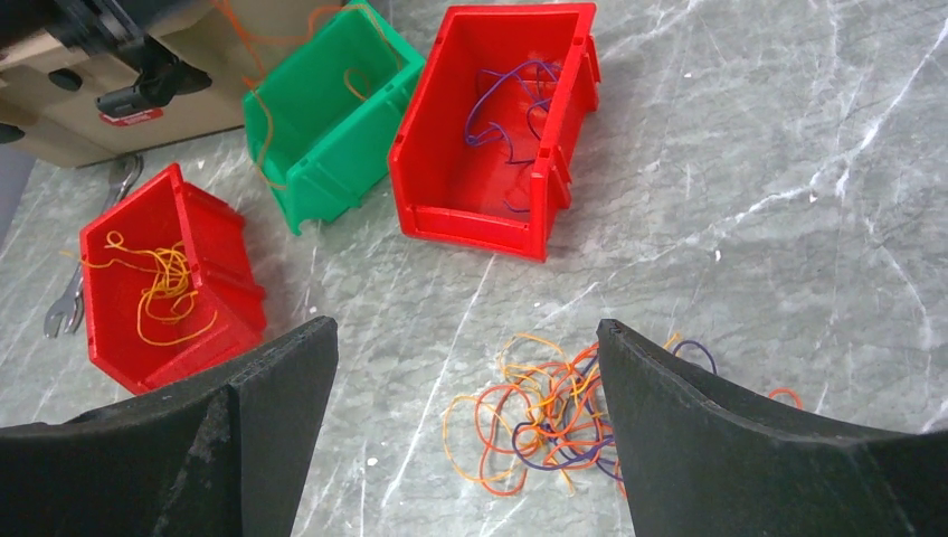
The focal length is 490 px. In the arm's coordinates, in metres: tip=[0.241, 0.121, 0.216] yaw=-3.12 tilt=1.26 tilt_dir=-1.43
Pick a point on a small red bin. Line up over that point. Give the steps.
Small red bin: at (492, 220)
Where the gripper would land: (581, 397)
Offset right in the image: about -0.046 m
Offset up in the image: about 0.118 m
Image right, in the arm's axes = (cos(yaw), sin(yaw)) = (cos(-3.12), sin(-3.12)) = (-1.000, -0.022)
Image up, in the arm's axes = (-sin(yaw), cos(yaw)) = (0.022, -1.000)
Move = offset right * image right + offset up * image up = -0.046 * (-1.000, -0.022) + 0.118 * (0.022, -1.000) = (0.049, -0.117) m
Target = tip + move = (0.241, 0.121) + (0.049, -0.117) = (0.290, 0.004) m
Length of the move = sqrt(0.049^2 + (-0.117)^2) = 0.127 m
Lined up before moving (within 0.02 m)? 0.127 >= 0.02, so no
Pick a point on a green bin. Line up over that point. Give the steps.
Green bin: at (347, 157)
Where the gripper would land: (581, 397)
Offset right in the image: about -0.166 m
Offset up in the image: about 0.189 m
Image right, in the arm's axes = (cos(yaw), sin(yaw)) = (cos(-3.12), sin(-3.12)) = (-1.000, -0.022)
Image up, in the arm's axes = (-sin(yaw), cos(yaw)) = (0.022, -1.000)
Move = offset right * image right + offset up * image up = -0.166 * (-1.000, -0.022) + 0.189 * (0.022, -1.000) = (0.170, -0.185) m
Target = tip + move = (0.241, 0.121) + (0.170, -0.185) = (0.411, -0.064) m
Length of the move = sqrt(0.170^2 + (-0.185)^2) = 0.251 m
Lined up before moving (within 0.02 m)? 0.251 >= 0.02, so no
